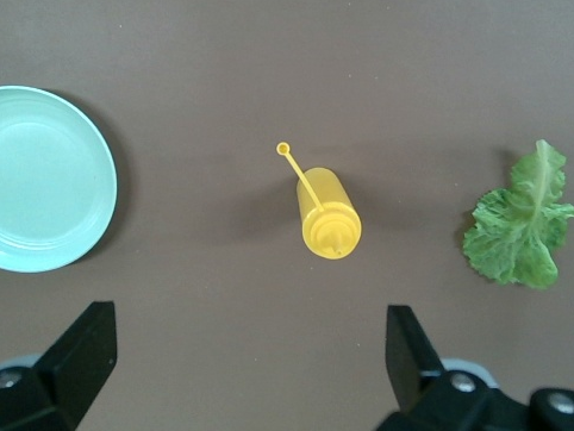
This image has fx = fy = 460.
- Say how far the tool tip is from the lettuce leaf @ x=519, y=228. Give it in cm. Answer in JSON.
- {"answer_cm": 42.3}
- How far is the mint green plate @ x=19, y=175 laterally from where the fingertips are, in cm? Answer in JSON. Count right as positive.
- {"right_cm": -27.5}
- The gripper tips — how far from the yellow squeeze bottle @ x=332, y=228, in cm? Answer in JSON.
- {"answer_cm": 19.8}
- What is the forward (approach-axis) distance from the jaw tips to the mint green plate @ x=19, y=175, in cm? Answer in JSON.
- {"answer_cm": 33.5}
